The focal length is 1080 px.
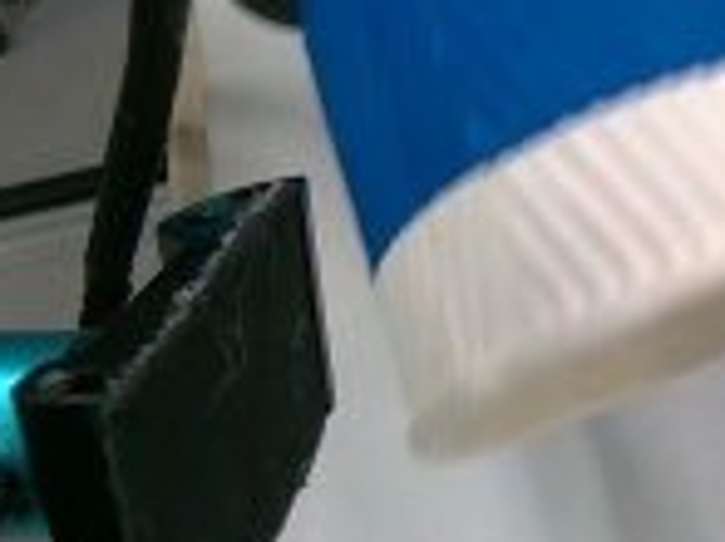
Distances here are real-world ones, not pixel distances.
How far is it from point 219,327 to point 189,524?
16mm

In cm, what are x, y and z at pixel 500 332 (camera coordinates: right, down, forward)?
(1.4, 0.6, 11.0)

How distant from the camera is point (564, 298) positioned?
105 millimetres

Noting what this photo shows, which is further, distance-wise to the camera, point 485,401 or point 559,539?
point 559,539

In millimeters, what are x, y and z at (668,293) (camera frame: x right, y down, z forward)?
(29, 2, 100)

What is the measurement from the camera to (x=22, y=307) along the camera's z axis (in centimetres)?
136.8

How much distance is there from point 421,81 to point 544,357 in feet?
0.116

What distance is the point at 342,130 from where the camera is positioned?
0.449 feet

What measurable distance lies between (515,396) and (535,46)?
37mm

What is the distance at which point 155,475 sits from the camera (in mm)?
80

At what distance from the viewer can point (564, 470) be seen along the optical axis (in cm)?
25.0

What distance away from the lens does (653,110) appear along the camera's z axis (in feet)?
0.351

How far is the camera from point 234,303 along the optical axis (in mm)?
95

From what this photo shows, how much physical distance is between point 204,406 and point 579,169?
1.73 inches

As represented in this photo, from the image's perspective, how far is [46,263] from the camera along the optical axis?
1425mm

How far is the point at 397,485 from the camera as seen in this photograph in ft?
0.859

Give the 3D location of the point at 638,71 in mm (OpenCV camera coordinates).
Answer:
(29, -21, 109)

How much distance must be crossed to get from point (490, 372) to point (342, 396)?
18.1 cm

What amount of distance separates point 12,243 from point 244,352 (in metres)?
1.437

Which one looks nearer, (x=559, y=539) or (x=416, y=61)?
(x=416, y=61)
